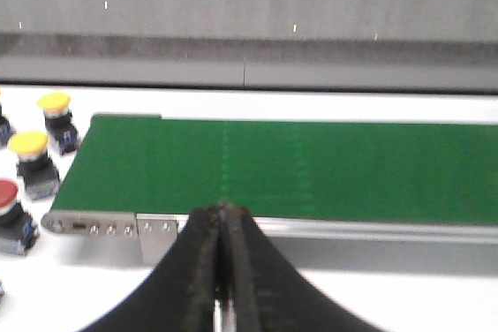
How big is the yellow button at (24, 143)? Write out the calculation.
Physical size ~ 3.6 cm
Edge pixels: (9, 145), (46, 141)
Size in pixels = sqrt((46 - 9)**2 + (145 - 141)**2) = 37 px
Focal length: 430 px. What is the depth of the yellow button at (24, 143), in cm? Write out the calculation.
Depth = focal length * physical size / size in pixels = 430 * 3.6 / 37 = 41.8 cm
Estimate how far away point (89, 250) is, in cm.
42.0
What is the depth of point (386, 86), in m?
0.648
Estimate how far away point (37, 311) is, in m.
0.371
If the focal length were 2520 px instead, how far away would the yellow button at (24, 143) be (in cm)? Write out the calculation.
Depth = focal length * physical size / size in pixels = 2520 * 3.6 / 37 = 245.2 cm
